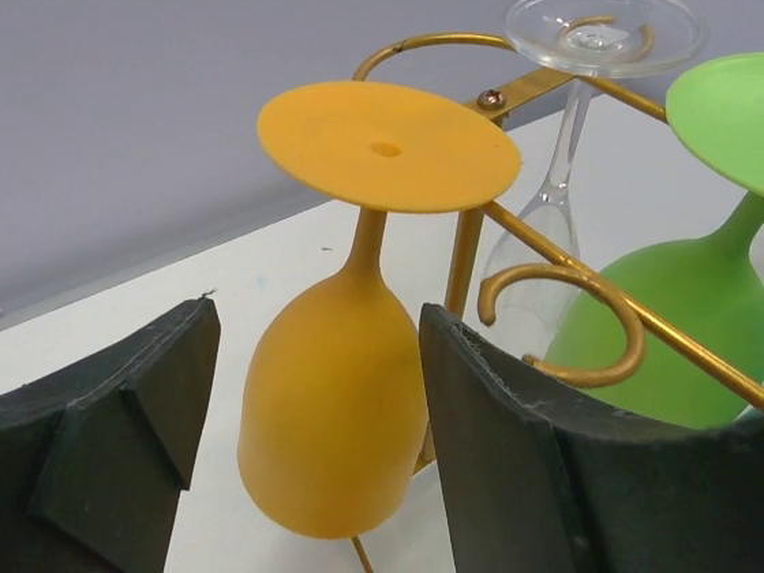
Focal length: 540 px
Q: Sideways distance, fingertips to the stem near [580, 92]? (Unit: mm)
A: Roughly 98 millimetres right.
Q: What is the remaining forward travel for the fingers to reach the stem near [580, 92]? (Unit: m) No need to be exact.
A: It's 0.10 metres.
